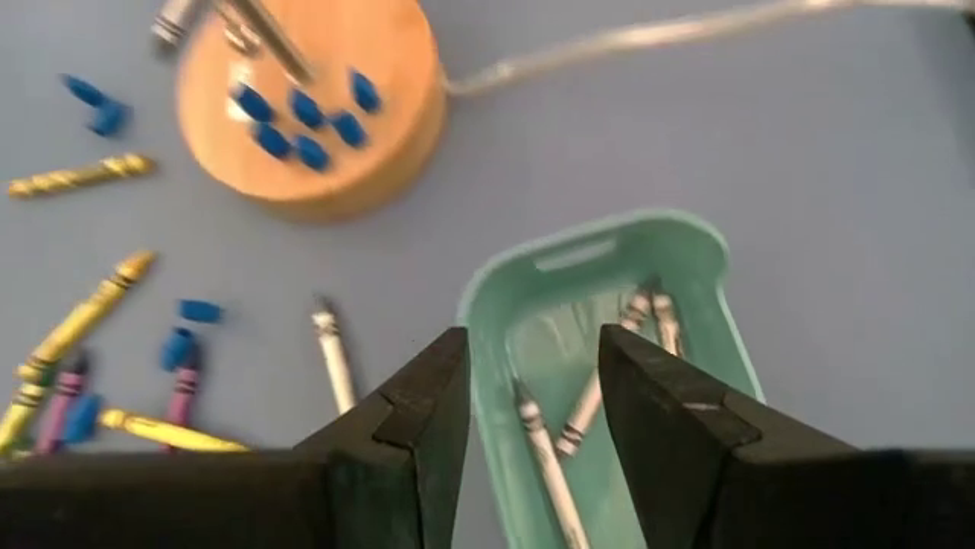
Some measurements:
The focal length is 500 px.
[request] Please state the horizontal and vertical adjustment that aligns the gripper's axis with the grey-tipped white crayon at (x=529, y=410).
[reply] Right 9 millimeters, down 81 millimeters.
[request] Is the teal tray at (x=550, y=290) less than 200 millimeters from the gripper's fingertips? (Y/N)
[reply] Y.
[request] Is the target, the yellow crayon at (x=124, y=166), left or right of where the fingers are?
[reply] Left.
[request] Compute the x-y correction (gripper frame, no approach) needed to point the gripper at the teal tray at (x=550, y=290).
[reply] Right 19 millimeters, down 35 millimeters.
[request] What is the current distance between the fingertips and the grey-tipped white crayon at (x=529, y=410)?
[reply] 125 millimeters.
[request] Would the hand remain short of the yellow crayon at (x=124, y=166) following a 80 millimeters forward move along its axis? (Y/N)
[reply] Y.
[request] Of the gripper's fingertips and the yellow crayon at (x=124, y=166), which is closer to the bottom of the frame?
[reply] The gripper's fingertips.
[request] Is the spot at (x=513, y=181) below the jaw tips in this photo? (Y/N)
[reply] N.
